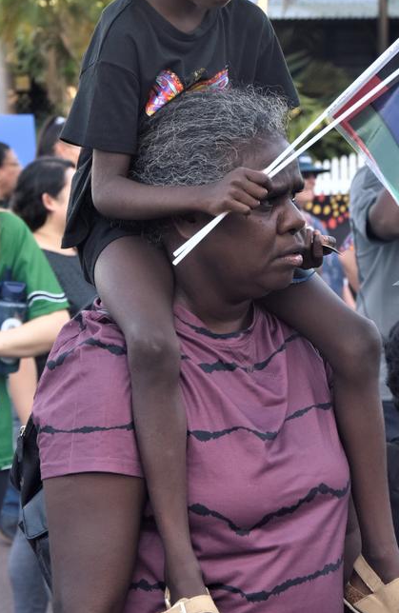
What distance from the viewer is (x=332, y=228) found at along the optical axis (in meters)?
12.6

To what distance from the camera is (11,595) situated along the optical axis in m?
7.05

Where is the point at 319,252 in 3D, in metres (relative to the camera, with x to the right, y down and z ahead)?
(0.25, -0.11, 2.77)

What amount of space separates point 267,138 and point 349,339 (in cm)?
46

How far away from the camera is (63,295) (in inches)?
198

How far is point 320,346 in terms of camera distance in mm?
2807

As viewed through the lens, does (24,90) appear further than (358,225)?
Yes

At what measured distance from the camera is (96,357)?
8.56 ft

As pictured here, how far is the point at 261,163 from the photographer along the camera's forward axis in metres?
2.64

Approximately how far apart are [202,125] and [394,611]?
110 centimetres

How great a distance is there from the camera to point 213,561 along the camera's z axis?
2548 mm

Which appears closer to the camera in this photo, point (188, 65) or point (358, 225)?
point (188, 65)

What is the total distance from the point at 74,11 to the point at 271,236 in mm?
22832

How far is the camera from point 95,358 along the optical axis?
261cm

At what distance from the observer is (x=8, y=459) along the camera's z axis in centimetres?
465

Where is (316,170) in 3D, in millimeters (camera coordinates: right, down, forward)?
(840, -972, 9325)

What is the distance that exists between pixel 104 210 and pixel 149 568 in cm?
74

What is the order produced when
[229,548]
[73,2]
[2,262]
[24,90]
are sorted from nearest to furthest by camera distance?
[229,548], [2,262], [73,2], [24,90]

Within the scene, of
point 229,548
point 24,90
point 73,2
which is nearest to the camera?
point 229,548

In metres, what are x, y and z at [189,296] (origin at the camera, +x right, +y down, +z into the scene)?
(-0.02, -0.02, 2.74)

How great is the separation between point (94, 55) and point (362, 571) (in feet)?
4.16

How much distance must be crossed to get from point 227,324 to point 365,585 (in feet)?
2.10
